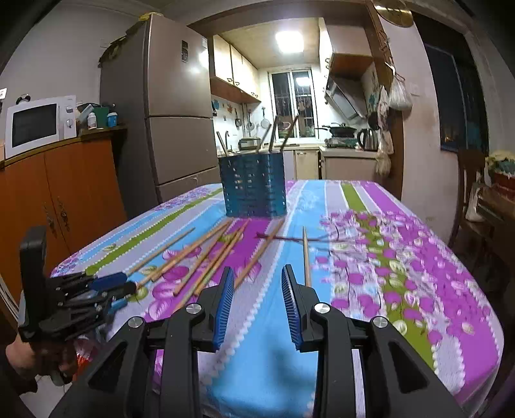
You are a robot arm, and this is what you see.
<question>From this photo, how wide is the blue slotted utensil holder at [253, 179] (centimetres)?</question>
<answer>13.8 centimetres.</answer>
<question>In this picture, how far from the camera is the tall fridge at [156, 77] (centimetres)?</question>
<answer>71.2 centimetres.</answer>
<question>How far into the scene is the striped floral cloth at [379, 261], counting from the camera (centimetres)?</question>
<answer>22.7 centimetres.</answer>
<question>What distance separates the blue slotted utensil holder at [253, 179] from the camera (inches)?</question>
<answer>16.0 inches.</answer>
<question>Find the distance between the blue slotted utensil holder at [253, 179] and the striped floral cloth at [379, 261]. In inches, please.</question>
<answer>11.3 inches.</answer>
